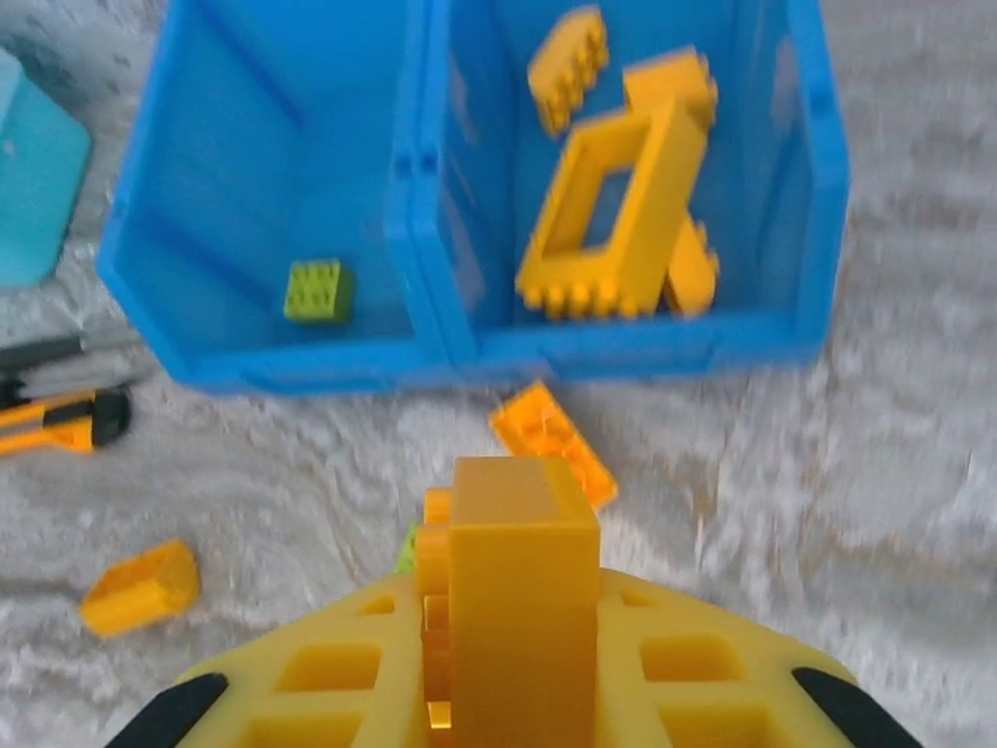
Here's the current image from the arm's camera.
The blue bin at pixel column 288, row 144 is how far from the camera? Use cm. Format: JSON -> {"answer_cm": 40.1}
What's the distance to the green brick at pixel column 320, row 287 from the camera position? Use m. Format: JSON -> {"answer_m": 0.346}
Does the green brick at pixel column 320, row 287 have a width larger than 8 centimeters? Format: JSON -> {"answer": false}
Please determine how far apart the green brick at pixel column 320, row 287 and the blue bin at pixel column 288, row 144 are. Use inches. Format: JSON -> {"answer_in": 4.8}
